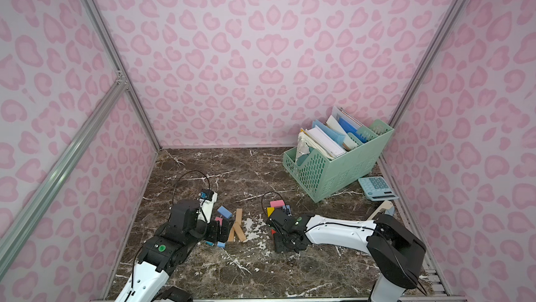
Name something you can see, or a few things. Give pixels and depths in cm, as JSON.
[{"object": "blue folder", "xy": [348, 127], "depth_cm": 99.5}, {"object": "upright wooden block", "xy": [239, 210], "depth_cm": 98.6}, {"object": "white papers stack", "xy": [309, 138], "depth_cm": 89.7}, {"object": "green plastic file basket", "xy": [321, 177], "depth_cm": 89.6}]
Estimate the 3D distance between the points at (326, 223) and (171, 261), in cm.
37.5
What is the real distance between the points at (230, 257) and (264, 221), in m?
0.192
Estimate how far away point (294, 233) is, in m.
0.649
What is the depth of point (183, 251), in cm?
54.2
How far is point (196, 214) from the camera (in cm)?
58.0
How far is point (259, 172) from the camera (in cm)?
113.1
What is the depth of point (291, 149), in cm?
110.1
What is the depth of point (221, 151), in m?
1.225
